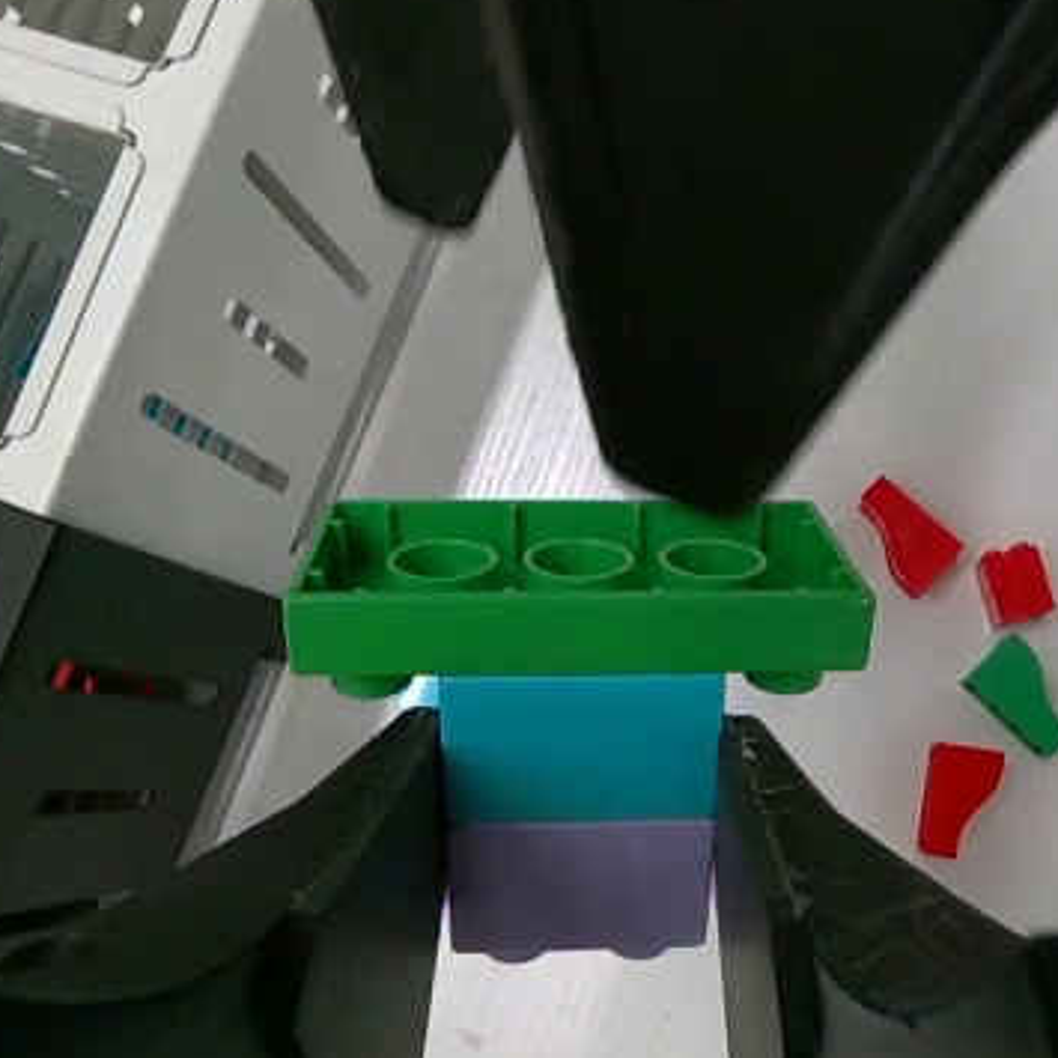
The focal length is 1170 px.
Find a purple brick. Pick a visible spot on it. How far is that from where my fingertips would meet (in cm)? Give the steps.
Where the fingertips would meet: at (582, 742), depth ≈ 14.9 cm
Purple brick: at (531, 883), depth ≈ 14.0 cm
Forward = object depth - fingertip depth = 14.0 - 14.9 = -0.9 cm
Right of the fingertips ≈ -0.6 cm
Down from the fingertips ≈ 1.6 cm
Straight-line distance = √(forward² + right² + down²) = √((-0.9)² + (-0.6)² + 1.6²) = 1.9 cm
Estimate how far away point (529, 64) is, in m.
0.063
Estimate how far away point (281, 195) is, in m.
0.290
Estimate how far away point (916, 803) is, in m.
0.341
